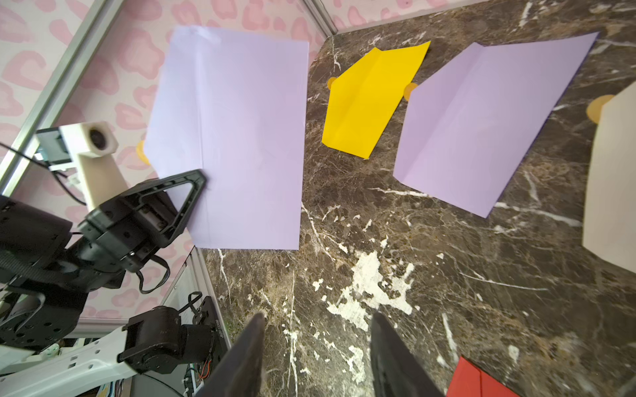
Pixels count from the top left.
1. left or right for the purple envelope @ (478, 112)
Right
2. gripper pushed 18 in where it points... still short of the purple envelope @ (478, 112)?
No
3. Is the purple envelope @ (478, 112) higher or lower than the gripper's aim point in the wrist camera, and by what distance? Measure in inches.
Up by 2.1 in
